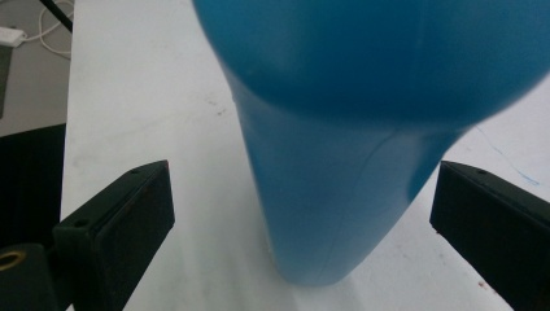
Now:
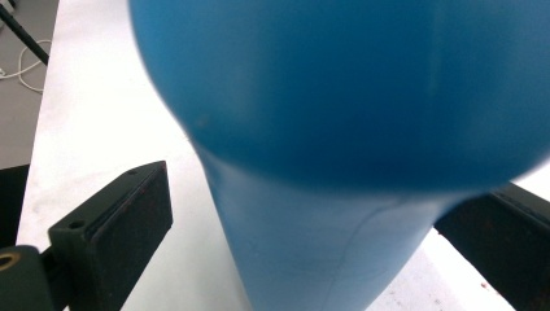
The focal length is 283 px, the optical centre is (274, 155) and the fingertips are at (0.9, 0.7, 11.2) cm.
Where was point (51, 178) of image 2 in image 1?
[86, 135]
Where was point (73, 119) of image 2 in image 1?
[101, 81]
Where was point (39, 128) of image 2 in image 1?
[71, 90]
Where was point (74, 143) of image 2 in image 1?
[104, 103]
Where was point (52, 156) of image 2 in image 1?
[85, 115]
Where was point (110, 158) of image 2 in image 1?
[137, 118]
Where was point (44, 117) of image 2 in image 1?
[74, 79]
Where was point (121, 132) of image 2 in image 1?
[145, 93]
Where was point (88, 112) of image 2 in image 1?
[114, 74]
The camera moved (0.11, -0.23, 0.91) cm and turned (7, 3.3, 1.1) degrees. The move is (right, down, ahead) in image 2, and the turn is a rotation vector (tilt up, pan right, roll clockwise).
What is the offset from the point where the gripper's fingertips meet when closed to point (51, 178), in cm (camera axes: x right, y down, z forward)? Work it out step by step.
Same point in image 1: (86, 135)
Lens distortion: small
Corrected for the turn = (86, 135) rotated by (-7, -3.3, -1.1) degrees = (62, 173)
Disparity in x = 62 - 51 = 11 px
Pixels from centre = 62 - 274 = -212 px
Depth = (focal length * move right - pixels from centre * move ahead) / disparity = (283 * 0.11 - (-212) * 0.91) / 11 = (31.13 - (-192.92)) / 11 = 224.05 / 11 = 20.4 cm
Right of the camera ≈ -16.3 cm
Down from the camera ≈ 1.7 cm
Offset = (right, down, depth) - fingertips = (-16.3, 1.7, 20.4) - (0.9, 0.7, 11.2) = (-17.2, 1.0, 9.2) cm
If I closed now, would that point be between the fingertips? no
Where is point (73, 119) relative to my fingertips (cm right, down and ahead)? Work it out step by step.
Same point in image 1: (101, 81)
Lens distortion: small
Corrected for the turn = (101, 81) rotated by (-7, -3.3, -1.1) degrees = (81, 118)
Disparity in x = 81 - 73 = 8 px, too small to triangulate
Depth by eye ≈ 23.8 cm
Right of the camera ≈ -17.1 cm
Down from the camera ≈ -3.0 cm
Offset = (right, down, depth) - fingertips = (-17.1, -3.0, 23.8) - (0.9, 0.7, 11.2) = (-18.0, -3.7, 12.6) cm
If I closed now, would that point be between the fingertips? no
